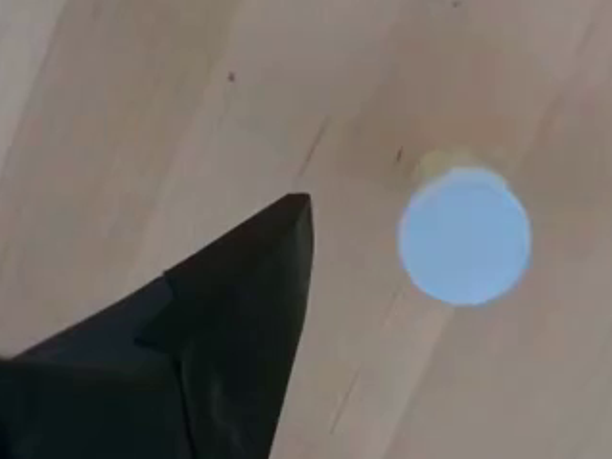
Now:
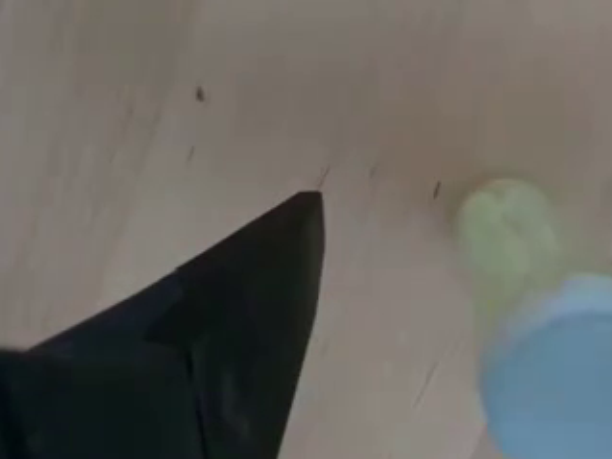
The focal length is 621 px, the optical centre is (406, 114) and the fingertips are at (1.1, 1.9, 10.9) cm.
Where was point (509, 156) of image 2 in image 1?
[453, 129]
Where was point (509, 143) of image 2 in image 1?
[453, 119]
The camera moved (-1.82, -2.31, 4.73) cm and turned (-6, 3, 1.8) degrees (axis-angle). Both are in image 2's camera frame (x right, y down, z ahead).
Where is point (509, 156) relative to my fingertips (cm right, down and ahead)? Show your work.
Same point in image 1: (453, 129)
Lens distortion: small
Without the rotation = (453, 129) rotated by (6, -3, -1.8) degrees = (420, 63)
Shift in y = 63 - 156 = -93 px
Pixels from centre = 63 - 114 = -51 px
Depth = (focal length · move down - pixels from centre · move ahead) / shift = (621 · (-2.31) - (-51) · 4.73) / (-93) = (-1434.51 - (-241.23)) / (-93) = -1193.28 / (-93) = 12.8 cm
Right of the camera = (x - centre x) · depth / focal length = (509 - 406) · 12.8 / 621 = 2.1 cm
Down from the camera = (y - centre y) · depth / focal length = (156 - 114) · 12.8 / 621 = 0.9 cm
Offset = (right, down, depth) - fingertips = (2.1, 0.9, 12.8) - (1.1, 1.9, 10.9) = (1.0, -1.0, 1.9) cm
Between the fingers? no
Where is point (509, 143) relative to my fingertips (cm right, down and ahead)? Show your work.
Same point in image 1: (453, 119)
Lens distortion: small
Without the rotation = (453, 119) rotated by (6, -3, -1.8) degrees = (420, 53)
Shift in y = 53 - 143 = -90 px
Pixels from centre = 53 - 114 = -61 px
Depth = (focal length · move down - pixels from centre · move ahead) / shift = (621 · (-2.31) - (-61) · 4.73) / (-90) = (-1434.51 - (-288.53)) / (-90) = -1145.98 / (-90) = 12.7 cm
Right of the camera = (x - centre x) · depth / focal length = (509 - 406) · 12.7 / 621 = 2.1 cm
Down from the camera = (y - centre y) · depth / focal length = (143 - 114) · 12.7 / 621 = 0.6 cm
Offset = (right, down, depth) - fingertips = (2.1, 0.6, 12.7) - (1.1, 1.9, 10.9) = (1.0, -1.3, 1.8) cm
Between the fingers? no
